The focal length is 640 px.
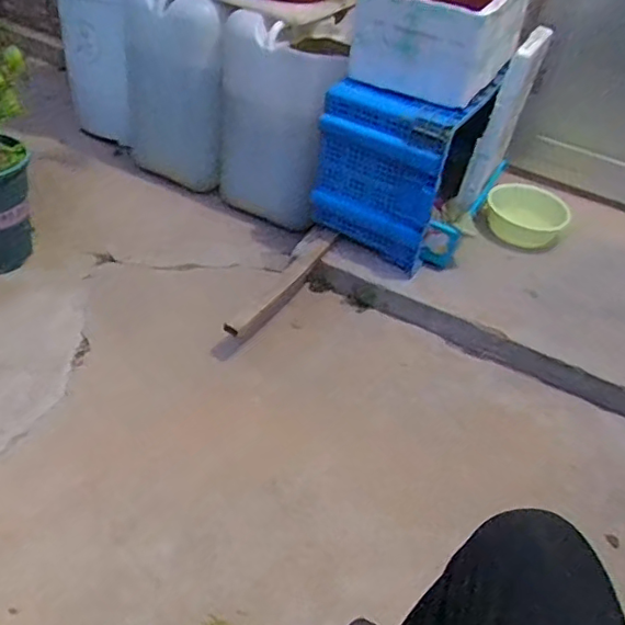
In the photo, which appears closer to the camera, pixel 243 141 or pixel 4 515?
pixel 4 515

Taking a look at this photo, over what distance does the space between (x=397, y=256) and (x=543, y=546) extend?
0.942 m

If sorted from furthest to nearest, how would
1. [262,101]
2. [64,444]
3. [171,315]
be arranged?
1. [262,101]
2. [171,315]
3. [64,444]

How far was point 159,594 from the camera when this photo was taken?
37.13 inches

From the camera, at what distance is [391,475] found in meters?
1.162

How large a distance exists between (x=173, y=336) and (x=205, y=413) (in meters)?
0.214

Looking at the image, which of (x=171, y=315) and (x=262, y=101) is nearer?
(x=171, y=315)

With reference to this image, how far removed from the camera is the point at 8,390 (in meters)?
1.153

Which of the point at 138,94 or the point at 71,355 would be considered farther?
the point at 138,94

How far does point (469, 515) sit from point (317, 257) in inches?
25.54

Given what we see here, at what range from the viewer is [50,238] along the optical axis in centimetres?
148.9

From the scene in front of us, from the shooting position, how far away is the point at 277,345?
1317mm

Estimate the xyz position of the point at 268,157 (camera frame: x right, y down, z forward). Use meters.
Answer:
(-0.109, -0.380, 1.560)

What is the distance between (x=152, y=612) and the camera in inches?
36.33

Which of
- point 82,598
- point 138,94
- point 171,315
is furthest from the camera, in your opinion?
point 138,94

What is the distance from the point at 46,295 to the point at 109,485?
20.60 inches

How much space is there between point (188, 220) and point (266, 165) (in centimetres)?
24.7

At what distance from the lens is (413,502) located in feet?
3.759

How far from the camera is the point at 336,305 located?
145.1 cm

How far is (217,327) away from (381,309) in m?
0.385

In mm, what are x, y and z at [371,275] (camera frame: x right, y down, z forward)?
(130, -82, 1412)

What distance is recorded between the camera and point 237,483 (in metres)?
1.061

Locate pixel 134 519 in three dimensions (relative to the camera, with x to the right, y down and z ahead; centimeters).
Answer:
(-28.4, 32.9, 101.3)
